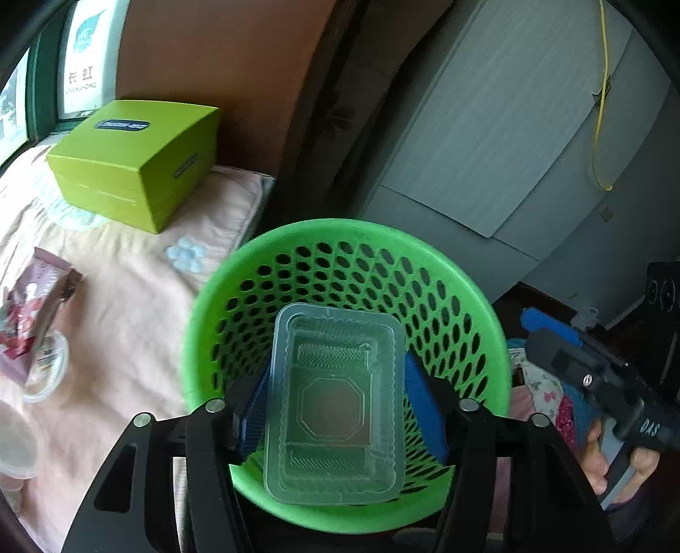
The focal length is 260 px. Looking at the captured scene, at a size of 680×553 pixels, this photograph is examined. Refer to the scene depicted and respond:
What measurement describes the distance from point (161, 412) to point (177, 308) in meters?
0.088

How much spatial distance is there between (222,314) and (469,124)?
0.569 meters

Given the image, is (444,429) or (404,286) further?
(404,286)

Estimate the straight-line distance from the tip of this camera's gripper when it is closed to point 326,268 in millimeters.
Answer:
176

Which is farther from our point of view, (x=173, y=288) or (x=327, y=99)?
(x=327, y=99)

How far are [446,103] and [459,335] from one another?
1.495 feet

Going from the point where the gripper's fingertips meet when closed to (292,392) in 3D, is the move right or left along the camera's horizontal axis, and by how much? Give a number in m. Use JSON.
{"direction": "left", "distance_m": 0.021}

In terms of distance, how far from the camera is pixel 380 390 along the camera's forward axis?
11.1cm

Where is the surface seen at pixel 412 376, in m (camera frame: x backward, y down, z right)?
(-0.103, 0.037, 0.031)

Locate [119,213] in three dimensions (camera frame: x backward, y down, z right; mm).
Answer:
(-200, -82, -238)

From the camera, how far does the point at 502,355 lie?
200 millimetres

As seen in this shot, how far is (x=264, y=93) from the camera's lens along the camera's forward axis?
24.1 centimetres

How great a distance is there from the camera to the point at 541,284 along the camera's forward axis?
1346 mm

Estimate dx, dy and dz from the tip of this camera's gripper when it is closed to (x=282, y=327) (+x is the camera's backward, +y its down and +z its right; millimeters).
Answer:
(19, -18, -24)

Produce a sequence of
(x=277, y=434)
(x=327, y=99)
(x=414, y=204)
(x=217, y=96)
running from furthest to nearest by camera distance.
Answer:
(x=414, y=204), (x=327, y=99), (x=217, y=96), (x=277, y=434)

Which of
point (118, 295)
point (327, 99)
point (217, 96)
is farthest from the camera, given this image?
point (327, 99)

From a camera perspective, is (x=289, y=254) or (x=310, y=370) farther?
(x=289, y=254)

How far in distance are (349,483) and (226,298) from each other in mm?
167

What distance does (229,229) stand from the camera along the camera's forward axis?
25.7 cm

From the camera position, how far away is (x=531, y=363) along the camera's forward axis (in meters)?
0.101

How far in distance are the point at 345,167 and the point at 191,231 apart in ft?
1.731

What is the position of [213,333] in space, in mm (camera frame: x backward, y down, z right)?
(-183, 34, -96)

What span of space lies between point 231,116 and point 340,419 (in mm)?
350

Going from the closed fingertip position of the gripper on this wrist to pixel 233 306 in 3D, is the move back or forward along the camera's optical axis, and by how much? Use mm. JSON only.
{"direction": "forward", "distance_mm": 89}

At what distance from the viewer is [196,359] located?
0.154 metres

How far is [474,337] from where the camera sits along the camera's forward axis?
9.36 inches

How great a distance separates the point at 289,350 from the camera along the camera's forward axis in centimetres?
10.9
